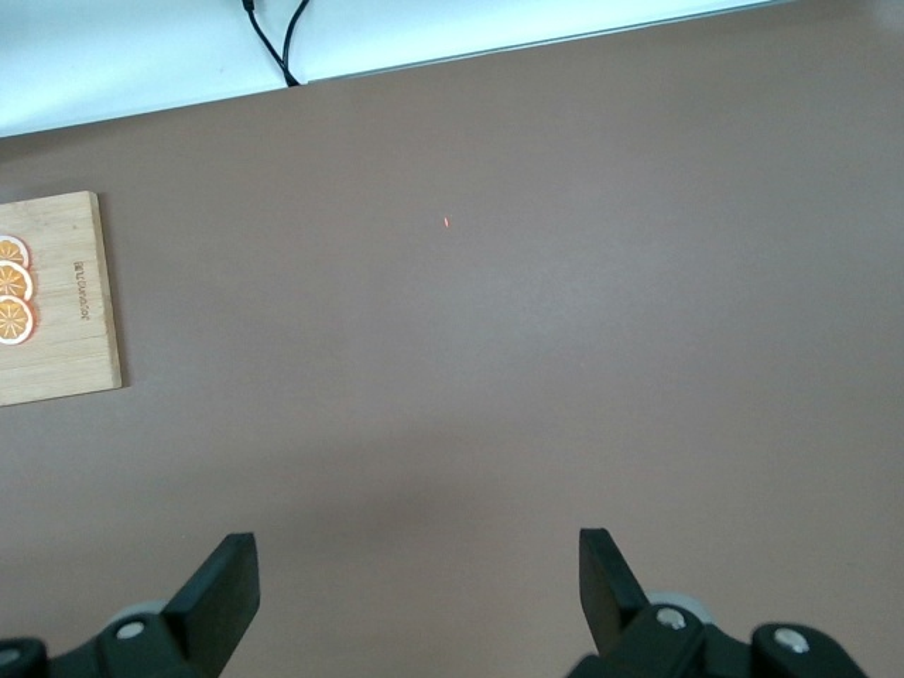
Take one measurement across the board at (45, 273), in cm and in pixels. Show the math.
Physical size ≈ 23.5 cm
Edge pixels: (36, 199), (61, 396)
Apparent size = √((61 − 36)² + (396 − 199)²) = 199 px
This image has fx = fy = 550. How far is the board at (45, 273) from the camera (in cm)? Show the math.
Depth = focal length × physical size / apparent size = 550 × 23.5 / 199 = 64.9 cm
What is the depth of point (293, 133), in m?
0.648
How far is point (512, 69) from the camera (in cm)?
64.1
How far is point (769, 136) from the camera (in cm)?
63.0
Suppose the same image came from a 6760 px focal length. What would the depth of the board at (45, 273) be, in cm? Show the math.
Depth = focal length × physical size / apparent size = 6760 × 23.5 / 199 = 798.3 cm
